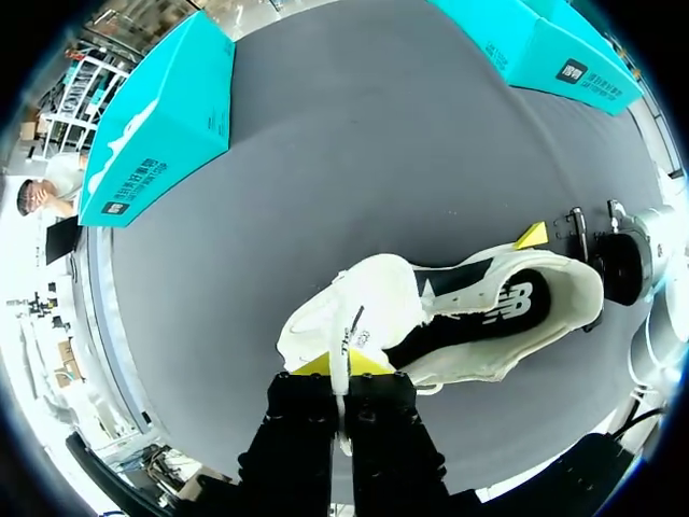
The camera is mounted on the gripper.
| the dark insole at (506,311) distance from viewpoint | 16 cm |
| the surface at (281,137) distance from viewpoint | 24 cm |
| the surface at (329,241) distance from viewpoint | 23 cm |
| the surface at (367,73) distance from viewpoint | 21 cm |
